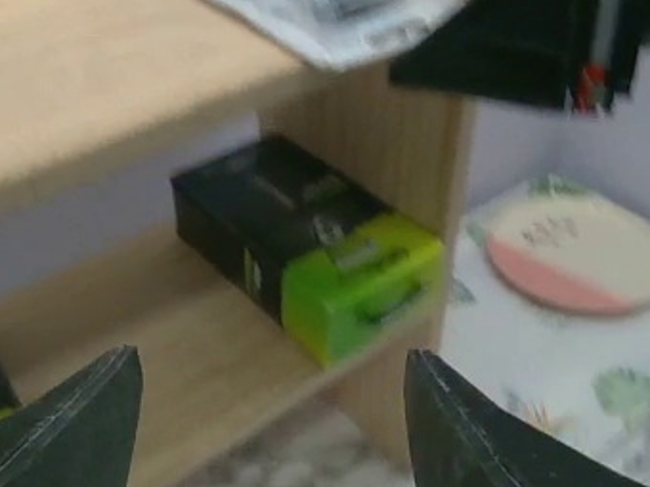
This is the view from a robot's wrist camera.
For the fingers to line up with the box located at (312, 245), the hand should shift 12 mm to the right.
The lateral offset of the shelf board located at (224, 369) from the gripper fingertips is 43 mm to the left.
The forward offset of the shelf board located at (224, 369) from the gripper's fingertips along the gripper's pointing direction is 175 mm.
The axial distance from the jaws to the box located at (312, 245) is 242 mm.
